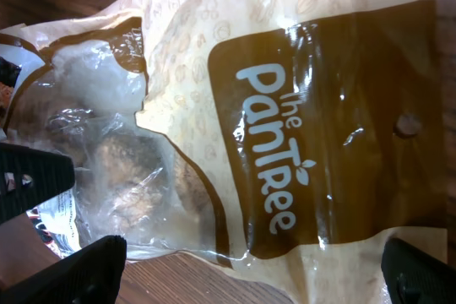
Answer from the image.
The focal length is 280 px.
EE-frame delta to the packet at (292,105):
13mm right, 46mm up, 20mm forward
